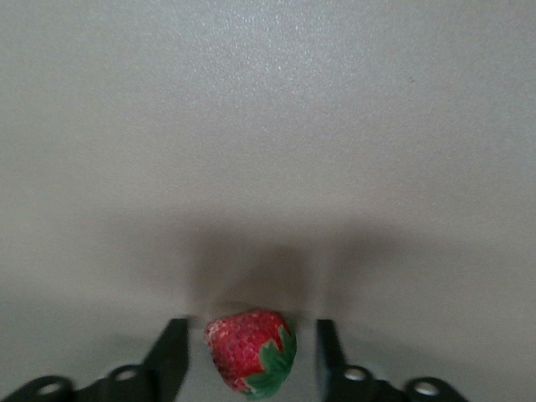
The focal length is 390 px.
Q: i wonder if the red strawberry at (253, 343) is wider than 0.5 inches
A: yes
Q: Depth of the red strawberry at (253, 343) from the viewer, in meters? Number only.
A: 0.139
